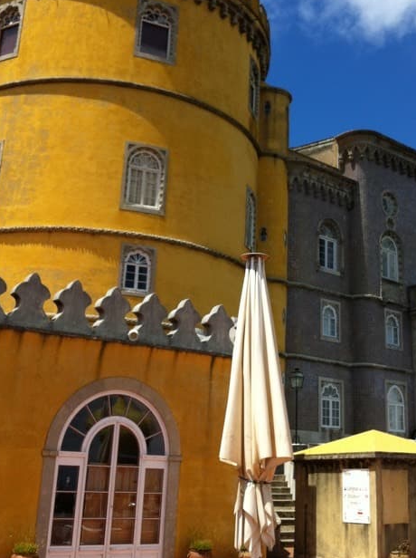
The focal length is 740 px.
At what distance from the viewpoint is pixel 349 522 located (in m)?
14.7

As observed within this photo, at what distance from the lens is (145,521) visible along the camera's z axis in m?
13.2

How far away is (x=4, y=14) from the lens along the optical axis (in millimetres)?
23316

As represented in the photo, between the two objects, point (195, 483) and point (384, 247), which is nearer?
point (195, 483)

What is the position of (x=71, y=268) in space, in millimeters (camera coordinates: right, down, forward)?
(-3692, -292, 20348)

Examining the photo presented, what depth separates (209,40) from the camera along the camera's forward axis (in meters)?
23.5

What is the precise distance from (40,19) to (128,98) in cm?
381

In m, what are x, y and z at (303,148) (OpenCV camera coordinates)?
(4.67, -6.40, 35.83)

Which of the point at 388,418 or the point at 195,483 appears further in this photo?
the point at 388,418

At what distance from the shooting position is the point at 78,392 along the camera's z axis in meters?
12.9

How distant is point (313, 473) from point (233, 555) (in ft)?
9.18

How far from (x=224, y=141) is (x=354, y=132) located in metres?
11.0

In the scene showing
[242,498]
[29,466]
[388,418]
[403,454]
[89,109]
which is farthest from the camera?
[388,418]

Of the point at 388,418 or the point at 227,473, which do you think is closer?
the point at 227,473

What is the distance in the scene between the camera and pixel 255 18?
2532cm

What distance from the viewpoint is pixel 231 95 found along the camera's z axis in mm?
24060

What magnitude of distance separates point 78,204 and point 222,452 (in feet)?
43.9

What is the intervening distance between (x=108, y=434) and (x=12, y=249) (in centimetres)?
893

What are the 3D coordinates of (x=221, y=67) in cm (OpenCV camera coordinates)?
(42, -686, 2376)

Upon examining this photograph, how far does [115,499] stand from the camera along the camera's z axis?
13.0m

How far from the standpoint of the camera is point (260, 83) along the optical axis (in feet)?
89.5

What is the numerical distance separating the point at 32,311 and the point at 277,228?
54.9 feet

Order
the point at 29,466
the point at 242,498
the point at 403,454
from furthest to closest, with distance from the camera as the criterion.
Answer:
the point at 403,454 > the point at 29,466 > the point at 242,498
